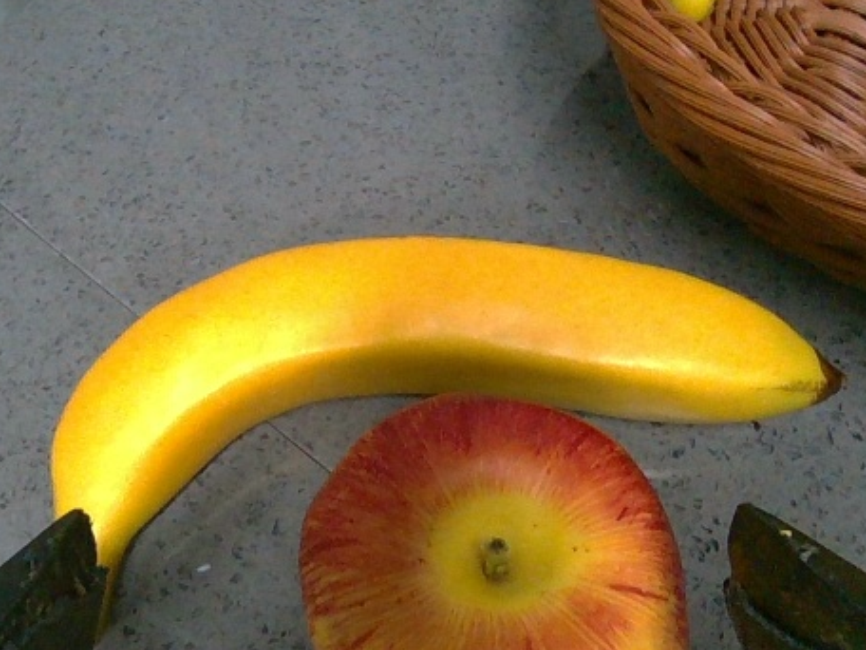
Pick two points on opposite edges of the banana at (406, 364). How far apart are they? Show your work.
Physical size ≈ 16.3 cm
Edge pixels: (51, 456), (713, 285)
Size in the image = √((713 − 51)² + (456 − 285)²) = 684 px
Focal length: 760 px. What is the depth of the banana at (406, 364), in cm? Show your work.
Distance from the camera = focal length × physical size ÷ size in the image = 760 × 16.3 ÷ 684 = 18.1 cm
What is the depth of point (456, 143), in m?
0.252
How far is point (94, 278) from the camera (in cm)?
24.6
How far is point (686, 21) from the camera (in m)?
0.174
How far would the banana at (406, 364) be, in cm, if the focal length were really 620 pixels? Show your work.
Distance from the camera = focal length × physical size ÷ size in the image = 620 × 16.3 ÷ 684 = 14.8 cm
